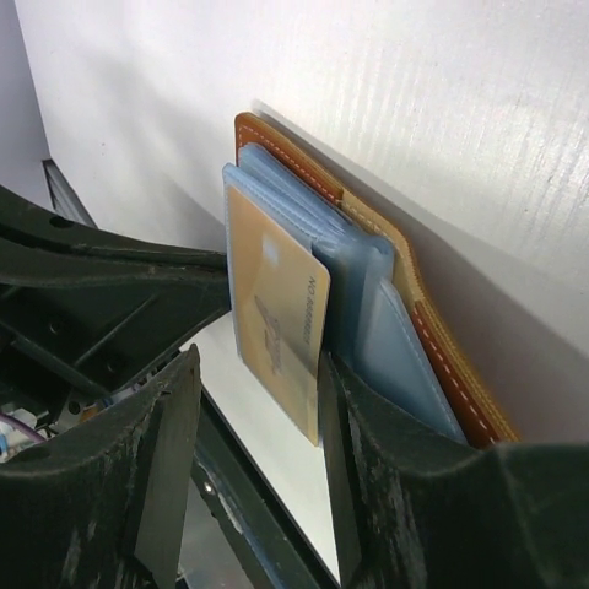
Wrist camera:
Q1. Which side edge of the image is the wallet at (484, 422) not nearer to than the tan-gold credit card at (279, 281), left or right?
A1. left

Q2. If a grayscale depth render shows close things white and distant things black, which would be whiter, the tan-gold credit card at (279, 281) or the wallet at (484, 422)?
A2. the wallet

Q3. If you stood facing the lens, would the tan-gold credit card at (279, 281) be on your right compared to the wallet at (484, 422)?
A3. yes

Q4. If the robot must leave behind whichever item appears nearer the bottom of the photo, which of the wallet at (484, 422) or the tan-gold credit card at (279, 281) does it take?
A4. the tan-gold credit card

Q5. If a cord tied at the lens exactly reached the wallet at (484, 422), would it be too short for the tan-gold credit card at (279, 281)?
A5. yes

